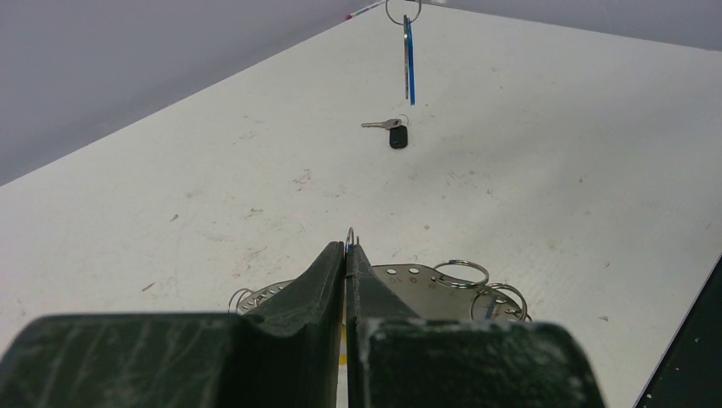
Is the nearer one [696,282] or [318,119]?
[696,282]

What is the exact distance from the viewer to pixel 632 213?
1.071 feet

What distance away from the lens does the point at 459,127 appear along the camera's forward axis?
1.486 feet

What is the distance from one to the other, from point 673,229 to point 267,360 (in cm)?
38.3

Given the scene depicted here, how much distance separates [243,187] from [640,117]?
0.47m

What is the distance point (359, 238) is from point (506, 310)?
0.470 ft

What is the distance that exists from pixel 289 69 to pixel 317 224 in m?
0.39

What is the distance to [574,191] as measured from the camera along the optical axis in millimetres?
354

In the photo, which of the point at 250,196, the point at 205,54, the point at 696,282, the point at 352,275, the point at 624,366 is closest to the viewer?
the point at 352,275

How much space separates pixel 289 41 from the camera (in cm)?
75.5

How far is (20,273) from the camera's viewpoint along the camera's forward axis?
39.2cm

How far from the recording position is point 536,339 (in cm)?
3.2

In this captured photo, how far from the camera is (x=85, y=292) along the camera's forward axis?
1.176 feet

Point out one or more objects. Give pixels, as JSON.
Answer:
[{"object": "blue-tagged key", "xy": [409, 64]}]

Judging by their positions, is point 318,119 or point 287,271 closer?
point 287,271

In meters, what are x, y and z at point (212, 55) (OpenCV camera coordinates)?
(-0.267, -0.280, 0.668)

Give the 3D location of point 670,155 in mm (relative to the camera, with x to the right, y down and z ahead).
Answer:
(316, -54, 369)

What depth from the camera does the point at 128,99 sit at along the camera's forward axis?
2.006 ft
